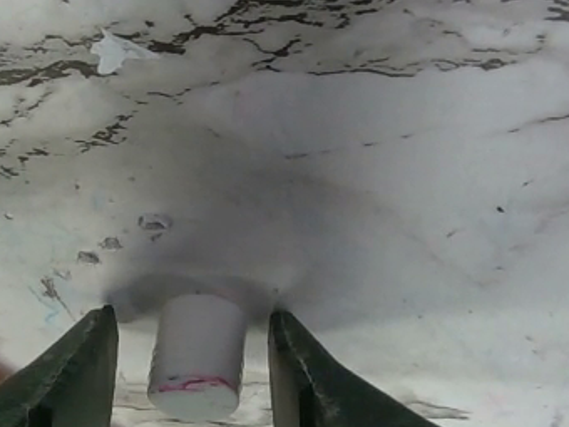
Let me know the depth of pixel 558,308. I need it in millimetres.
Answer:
I'd estimate 142 millimetres.
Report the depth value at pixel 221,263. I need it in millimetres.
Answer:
Somewhere near 135 millimetres.
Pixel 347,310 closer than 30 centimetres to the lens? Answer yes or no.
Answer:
yes
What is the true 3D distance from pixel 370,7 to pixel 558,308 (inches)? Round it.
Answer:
About 3 inches apart.
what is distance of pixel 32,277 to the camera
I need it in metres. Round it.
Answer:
Around 0.14 metres.
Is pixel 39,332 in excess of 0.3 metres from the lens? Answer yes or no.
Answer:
no
